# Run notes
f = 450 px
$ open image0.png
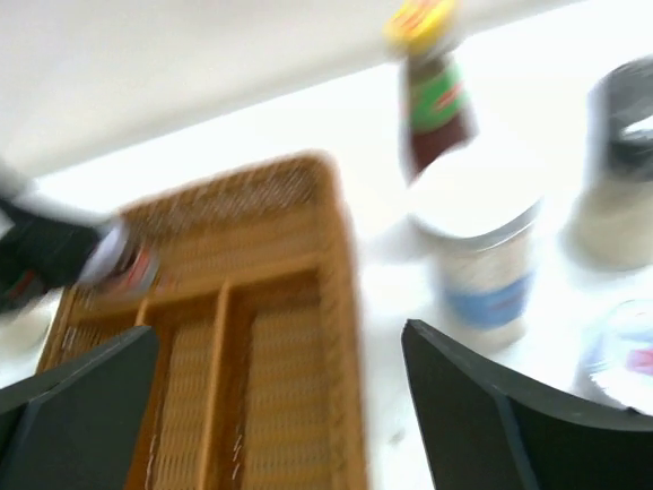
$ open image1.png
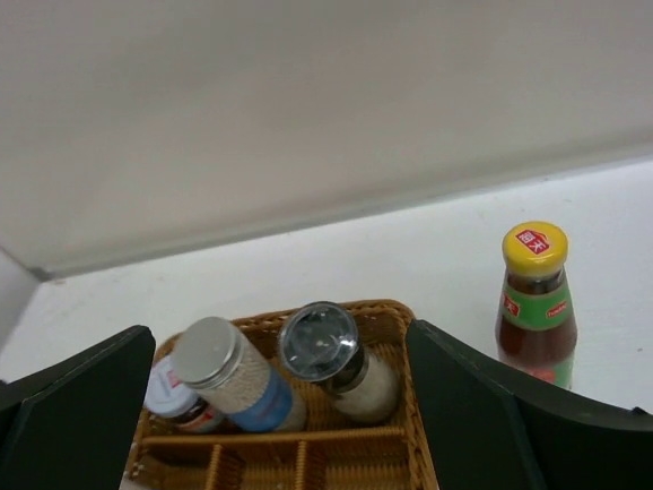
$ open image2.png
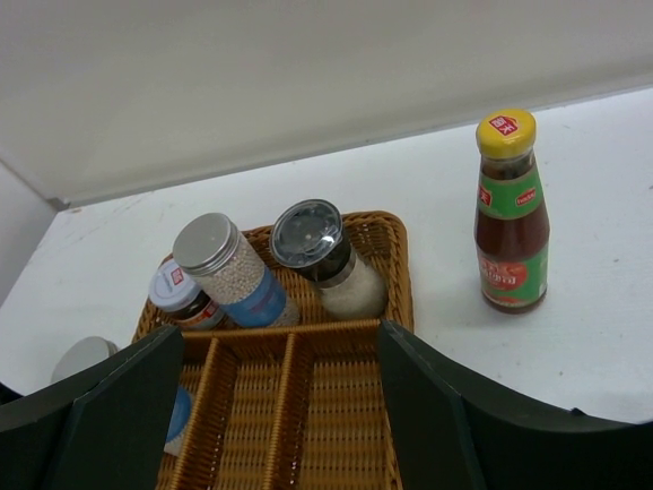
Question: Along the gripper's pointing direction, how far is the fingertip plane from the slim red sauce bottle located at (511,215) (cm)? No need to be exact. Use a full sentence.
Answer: Ignoring sideways offset, the slim red sauce bottle located at (511,215) is ahead of the fingertips along the gripper's axis by 14 cm.

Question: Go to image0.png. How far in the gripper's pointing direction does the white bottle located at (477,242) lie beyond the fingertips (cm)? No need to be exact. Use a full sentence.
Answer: Measured along the approach axis, the fingertips are short of the white bottle located at (477,242) by 7 cm.

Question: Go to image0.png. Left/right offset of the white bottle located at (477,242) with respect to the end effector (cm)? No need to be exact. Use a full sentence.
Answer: I need to move sideways to line up with the white bottle located at (477,242), and the move is 10 cm to the right.

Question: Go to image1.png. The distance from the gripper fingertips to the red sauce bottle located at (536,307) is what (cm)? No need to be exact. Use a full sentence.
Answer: Measured from the fingertips, the red sauce bottle located at (536,307) is 19 cm away.

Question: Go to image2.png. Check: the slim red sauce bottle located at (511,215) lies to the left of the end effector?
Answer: No

